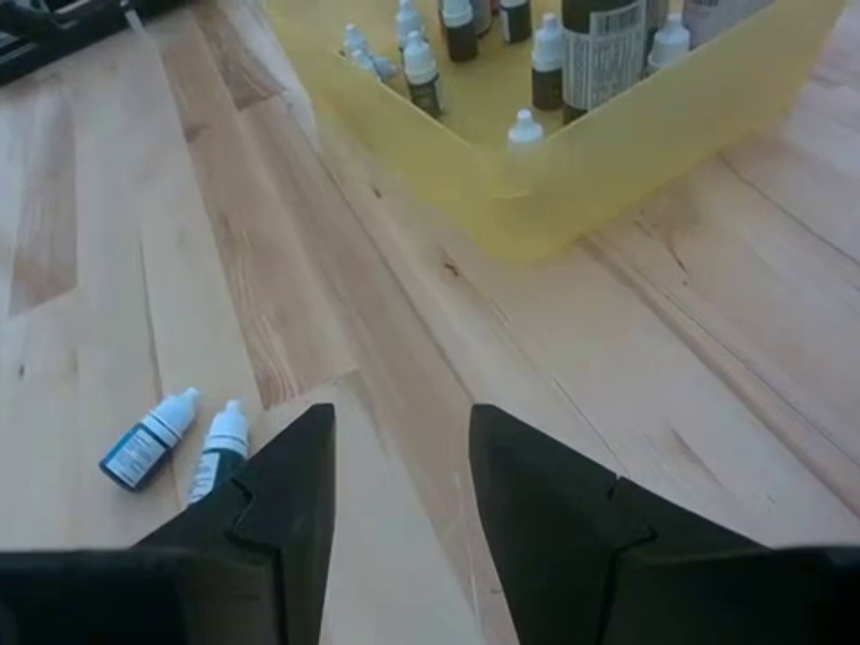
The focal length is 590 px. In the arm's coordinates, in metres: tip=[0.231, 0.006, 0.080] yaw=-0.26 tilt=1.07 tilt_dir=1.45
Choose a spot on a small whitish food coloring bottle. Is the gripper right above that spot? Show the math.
Small whitish food coloring bottle: at (423, 79)
Where the gripper would land: (463, 580)
Offset right in the image ~ 0.013 m (measured parallel to the ground, though from here the point appears left of the landing spot)
Offset up in the image ~ 0.259 m
Image right, in the arm's axes = (cos(yaw), sin(yaw)) = (cos(-0.26), sin(-0.26)) = (0.966, -0.257)
Image up, in the arm's axes = (-sin(yaw), cos(yaw)) = (0.257, 0.966)
Move = offset right * image right + offset up * image up = 0.013 * (0.966, -0.257) + 0.259 * (0.257, 0.966) = (0.079, 0.247) m
Target = tip + move = (0.231, 0.006) + (0.079, 0.247) = (0.310, 0.253) m
Distance to move = sqrt(0.079**2 + 0.247**2) = 0.259 m
Lined up (within 0.02 m)? 0.259 >= 0.02, so no
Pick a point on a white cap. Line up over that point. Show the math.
White cap: at (674, 36)
Where the gripper would land: (463, 580)
Offset right in the image ~ 0.125 m
Offset up in the image ~ 0.209 m
Image right, in the arm's axes = (cos(yaw), sin(yaw)) = (cos(-0.26), sin(-0.26)) = (0.966, -0.257)
Image up, in the arm's axes = (-sin(yaw), cos(yaw)) = (0.257, 0.966)
Move = offset right * image right + offset up * image up = 0.125 * (0.966, -0.257) + 0.209 * (0.257, 0.966) = (0.174, 0.170) m
Target = tip + move = (0.231, 0.006) + (0.174, 0.170) = (0.405, 0.176) m
Distance to move = sqrt(0.174**2 + 0.170**2) = 0.243 m
Lined up to begin with (within 0.02 m)? 0.243 >= 0.02, so no
